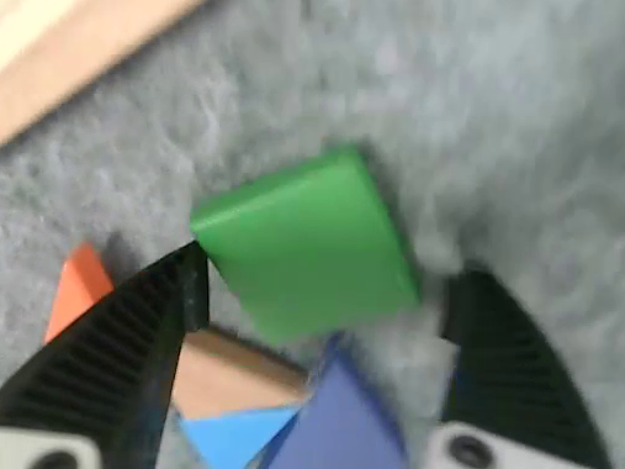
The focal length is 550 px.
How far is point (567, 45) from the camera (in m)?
0.09
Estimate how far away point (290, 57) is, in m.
0.10
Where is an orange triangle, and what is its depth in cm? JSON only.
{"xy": [84, 283], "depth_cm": 11.8}
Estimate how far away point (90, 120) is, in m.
0.11
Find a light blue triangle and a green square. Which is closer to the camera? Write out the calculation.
Light blue triangle: at (229, 438), depth ≈ 14.5 cm
Green square: at (303, 241), depth ≈ 10.9 cm
Depths: 10.9 < 14.5
Closer to the camera: green square
